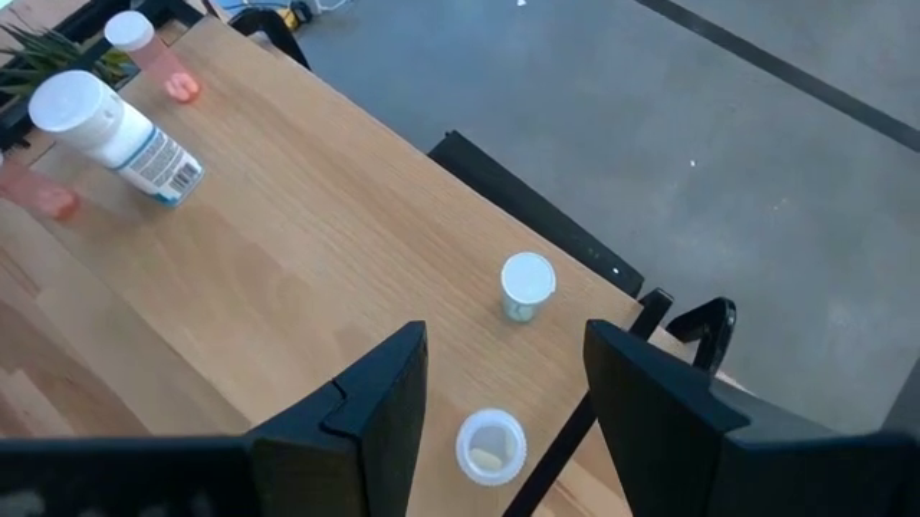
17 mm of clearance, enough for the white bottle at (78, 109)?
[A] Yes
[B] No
B
